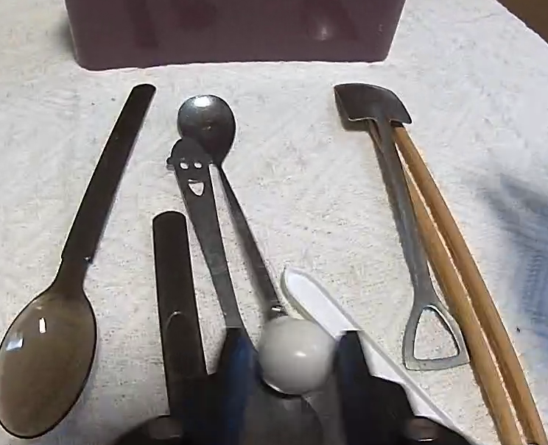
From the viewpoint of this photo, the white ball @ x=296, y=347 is 12.0 centimeters away.
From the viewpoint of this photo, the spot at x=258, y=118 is 20.2 centimeters away.
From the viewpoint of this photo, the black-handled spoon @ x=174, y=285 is 14.4 centimeters away.
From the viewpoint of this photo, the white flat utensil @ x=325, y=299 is 14.7 centimeters away.
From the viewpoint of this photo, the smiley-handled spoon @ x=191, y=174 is 17.7 centimeters away.
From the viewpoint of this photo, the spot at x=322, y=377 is 12.1 centimeters away.
